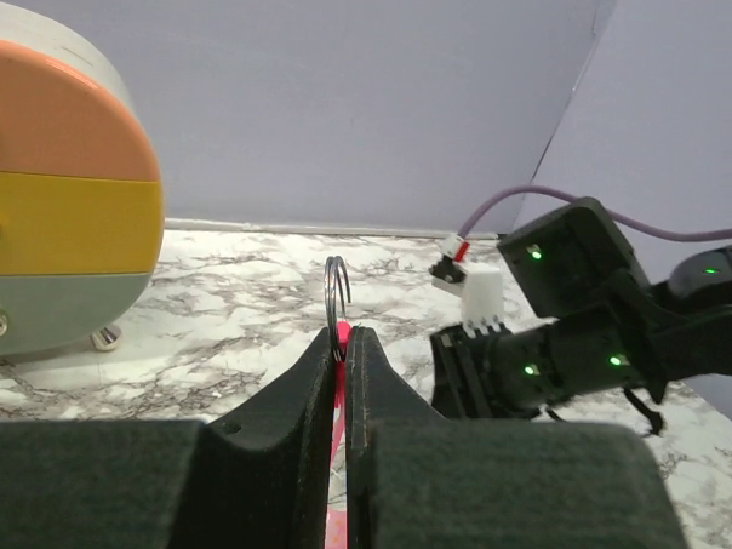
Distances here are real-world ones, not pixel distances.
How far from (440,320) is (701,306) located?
38.9cm

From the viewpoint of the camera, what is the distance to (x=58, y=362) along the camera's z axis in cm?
40.7

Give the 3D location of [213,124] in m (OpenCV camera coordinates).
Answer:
(-0.204, -0.201, 0.636)

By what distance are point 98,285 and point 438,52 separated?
0.583 m

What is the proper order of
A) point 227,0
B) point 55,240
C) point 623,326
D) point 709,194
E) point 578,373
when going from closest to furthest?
point 623,326 → point 578,373 → point 55,240 → point 227,0 → point 709,194

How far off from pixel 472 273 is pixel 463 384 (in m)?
0.088

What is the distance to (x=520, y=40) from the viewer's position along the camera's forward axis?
772 mm

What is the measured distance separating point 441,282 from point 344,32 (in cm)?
42.5

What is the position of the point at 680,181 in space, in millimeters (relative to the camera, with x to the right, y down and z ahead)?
(486, -144, 725)

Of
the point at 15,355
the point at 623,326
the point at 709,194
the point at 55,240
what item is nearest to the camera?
the point at 623,326

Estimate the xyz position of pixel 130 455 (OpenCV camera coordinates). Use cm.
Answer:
(-1.6, 1.2, 3.2)

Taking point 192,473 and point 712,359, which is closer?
point 192,473

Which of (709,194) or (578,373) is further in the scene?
(709,194)

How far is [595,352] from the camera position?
294mm

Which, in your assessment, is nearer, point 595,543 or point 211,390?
point 595,543

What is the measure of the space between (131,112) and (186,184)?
0.342 meters

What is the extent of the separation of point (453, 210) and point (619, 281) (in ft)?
2.141

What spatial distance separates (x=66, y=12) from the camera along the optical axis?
50.4 cm

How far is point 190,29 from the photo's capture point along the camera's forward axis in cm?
56.3

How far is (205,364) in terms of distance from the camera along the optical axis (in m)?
0.453

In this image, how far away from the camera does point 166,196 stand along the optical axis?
662 millimetres

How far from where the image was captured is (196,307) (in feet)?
1.714

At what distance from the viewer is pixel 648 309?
10.68 inches
